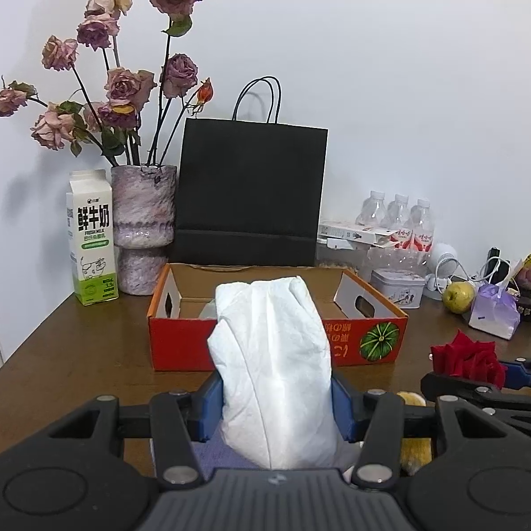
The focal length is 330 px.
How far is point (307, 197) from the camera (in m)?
0.56
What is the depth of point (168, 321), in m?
0.34
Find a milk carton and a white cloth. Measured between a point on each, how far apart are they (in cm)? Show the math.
Milk carton: pixel (91, 191), depth ≈ 46.3 cm
White cloth: pixel (269, 345), depth ≈ 14.3 cm
Offset across the image ≈ 35.9 cm
Depth offset = 46.3 - 14.3 = 32.0 cm
Total distance = sqrt(offset across the image^2 + depth offset^2) = sqrt(35.9^2 + 32.0^2) = 48.1 cm
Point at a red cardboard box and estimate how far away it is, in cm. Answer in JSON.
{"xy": [365, 328], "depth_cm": 40.0}
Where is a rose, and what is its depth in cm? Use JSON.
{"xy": [180, 77], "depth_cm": 39.3}
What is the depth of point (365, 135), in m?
0.64
